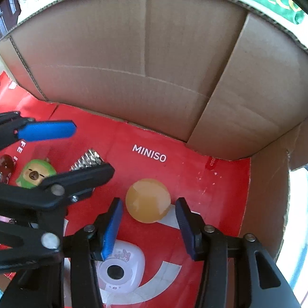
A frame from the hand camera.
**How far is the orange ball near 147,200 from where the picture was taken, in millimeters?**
I'd say 110 mm.

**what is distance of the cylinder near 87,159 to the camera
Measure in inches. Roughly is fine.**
Depth: 4 in.

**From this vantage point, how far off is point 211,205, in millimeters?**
That's 128 mm.

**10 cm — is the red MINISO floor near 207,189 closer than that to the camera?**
No

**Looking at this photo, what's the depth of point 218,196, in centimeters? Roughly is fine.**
Looks like 13 cm.

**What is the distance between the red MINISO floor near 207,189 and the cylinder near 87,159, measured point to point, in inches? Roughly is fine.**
approx 4 in

